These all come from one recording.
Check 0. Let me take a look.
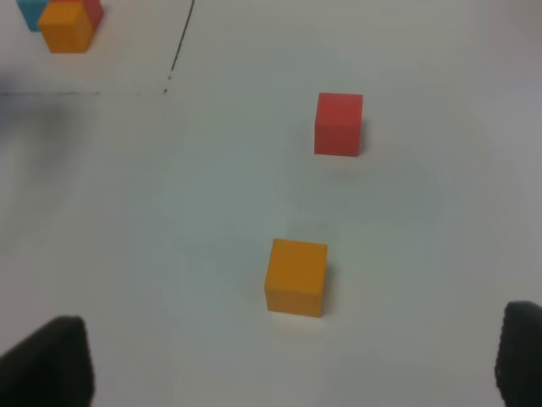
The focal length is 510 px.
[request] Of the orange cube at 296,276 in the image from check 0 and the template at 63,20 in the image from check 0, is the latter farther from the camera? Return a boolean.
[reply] true
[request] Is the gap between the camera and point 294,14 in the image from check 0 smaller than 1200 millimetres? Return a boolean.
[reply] true
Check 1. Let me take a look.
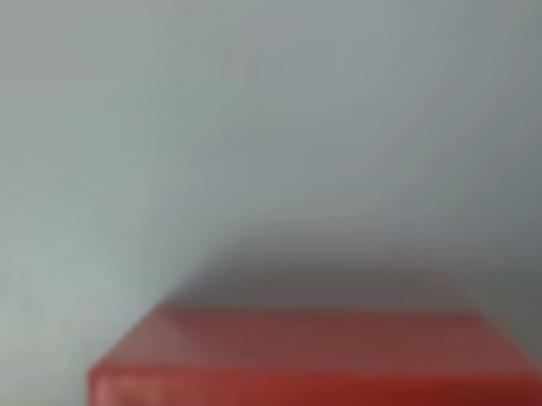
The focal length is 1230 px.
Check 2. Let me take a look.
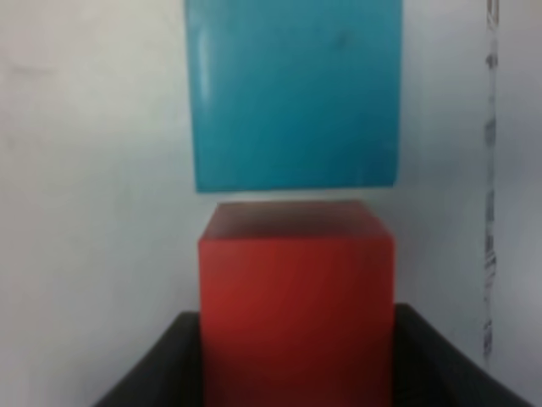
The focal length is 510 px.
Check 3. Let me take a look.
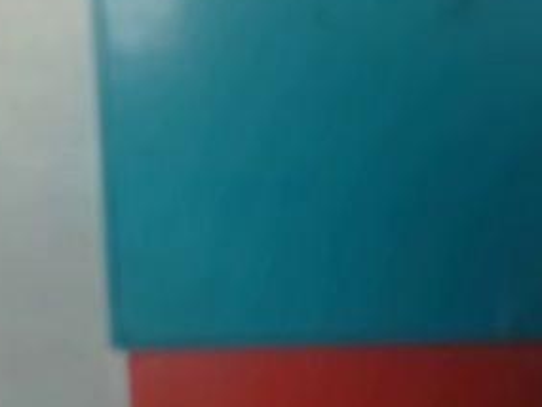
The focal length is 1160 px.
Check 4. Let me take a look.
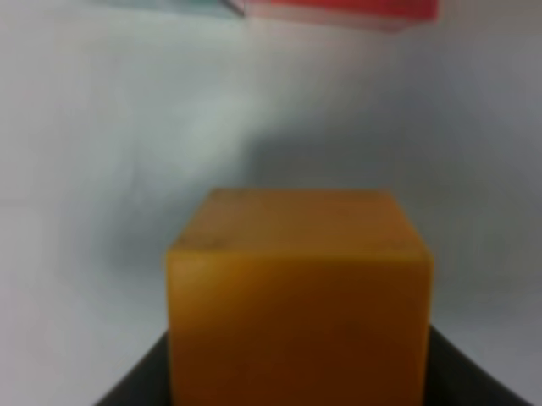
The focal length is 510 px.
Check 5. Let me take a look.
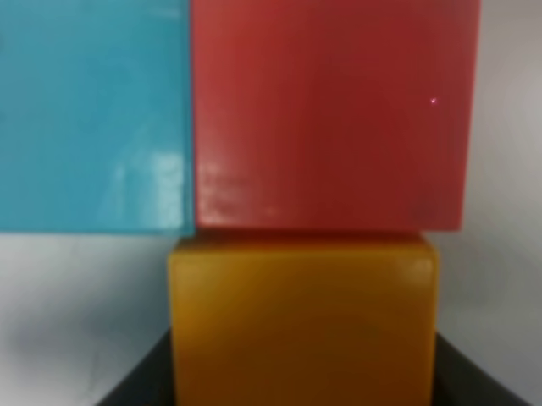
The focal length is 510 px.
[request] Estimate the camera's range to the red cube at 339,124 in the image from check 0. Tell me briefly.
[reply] Roughly 445 millimetres from the viewpoint.
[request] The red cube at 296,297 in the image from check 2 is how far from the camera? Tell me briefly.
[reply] Estimated at 102 millimetres.
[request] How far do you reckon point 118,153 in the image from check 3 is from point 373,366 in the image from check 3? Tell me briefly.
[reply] About 28 millimetres, straight-line.
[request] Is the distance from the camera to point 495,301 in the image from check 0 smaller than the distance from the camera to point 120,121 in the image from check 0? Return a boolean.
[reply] true
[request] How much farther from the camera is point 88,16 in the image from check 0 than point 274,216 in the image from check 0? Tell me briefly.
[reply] Something like 139 millimetres.
